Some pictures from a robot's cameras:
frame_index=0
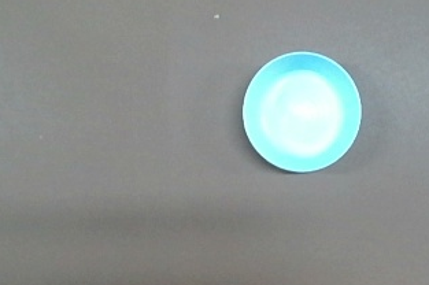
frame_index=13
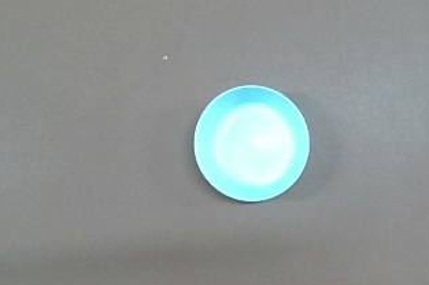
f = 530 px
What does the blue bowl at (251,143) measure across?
0.123 metres
